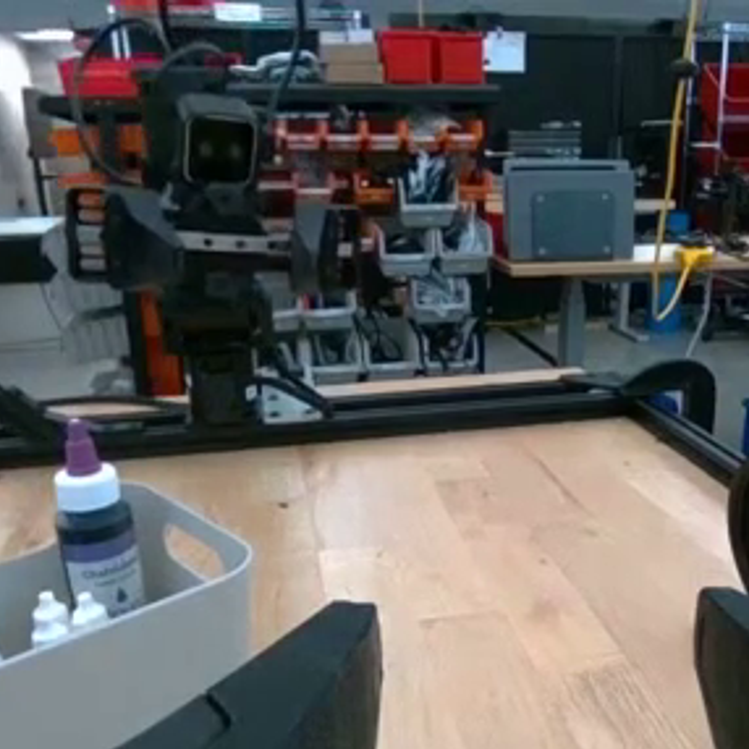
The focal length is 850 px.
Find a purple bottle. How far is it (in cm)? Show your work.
Position in the image: (92, 525)
Edge pixels: (58, 524), (128, 513)
Apparent size = sqrt((128 - 58)**2 + (524 - 513)**2) = 71 px
Real size ~ 2.9 cm
Distance from the camera = focal length * real size / apparent size = 850 * 2.9 / 71 = 34.7 cm
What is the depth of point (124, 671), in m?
0.292
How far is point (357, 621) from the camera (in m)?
0.091
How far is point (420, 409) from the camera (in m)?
0.759
